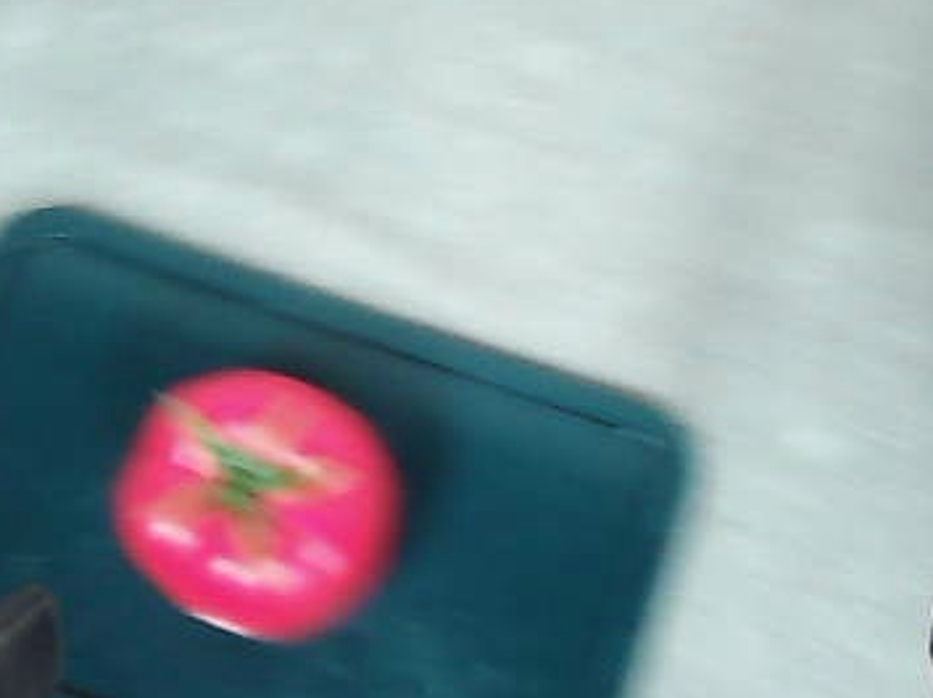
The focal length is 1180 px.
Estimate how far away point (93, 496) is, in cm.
40.3
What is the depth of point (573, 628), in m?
0.397
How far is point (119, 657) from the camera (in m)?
0.390
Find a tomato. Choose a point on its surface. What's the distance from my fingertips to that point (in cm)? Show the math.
Where the fingertips would meet: at (504, 623), depth ≈ 12.3 cm
Tomato: at (254, 499), depth ≈ 33.9 cm
Ahead = object depth − fingertip depth = 33.9 − 12.3 = 21.6 cm
Right of the fingertips ≈ -7.0 cm
Down from the fingertips ≈ 1.6 cm
Total distance = √(ahead² + right² + down²) = √(21.6² + (-7.0)² + 1.6²) = 22.8 cm
